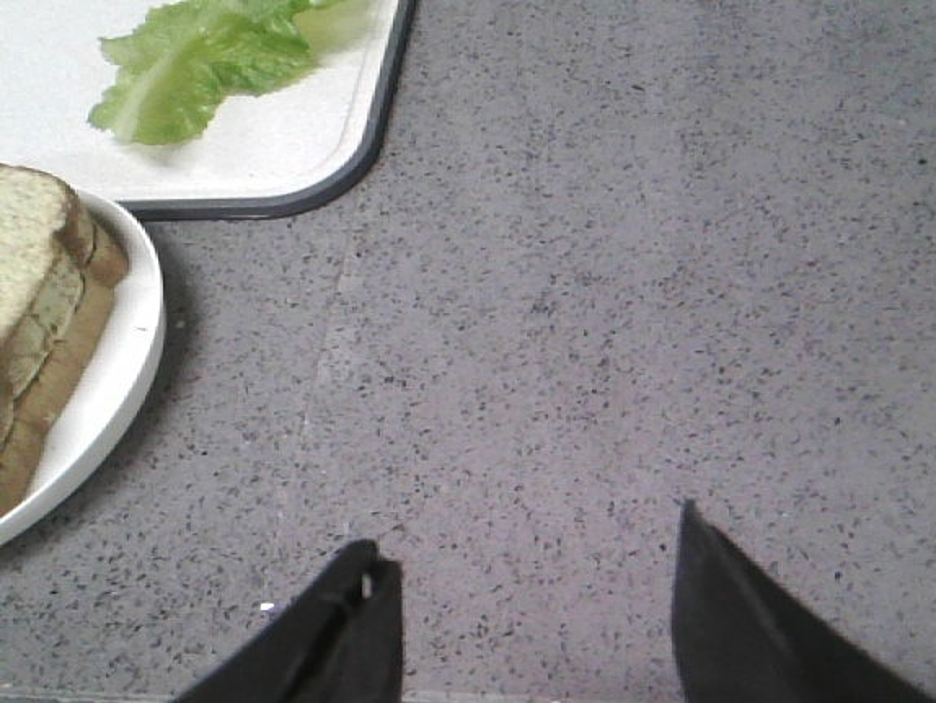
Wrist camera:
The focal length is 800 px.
In a straight line, how far is the plate near x=110, y=392 from the fingertips in mm?
Approx. 244 millimetres.
